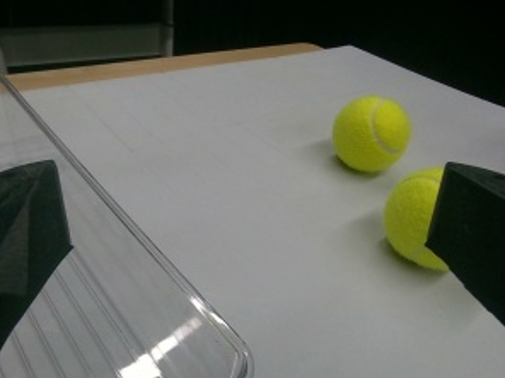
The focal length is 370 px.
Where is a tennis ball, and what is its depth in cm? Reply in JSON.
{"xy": [371, 126], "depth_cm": 30.3}
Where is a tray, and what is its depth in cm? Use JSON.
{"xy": [120, 337], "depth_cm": 18.3}
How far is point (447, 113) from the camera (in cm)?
49.8
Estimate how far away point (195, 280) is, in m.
0.218
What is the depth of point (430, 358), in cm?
19.9
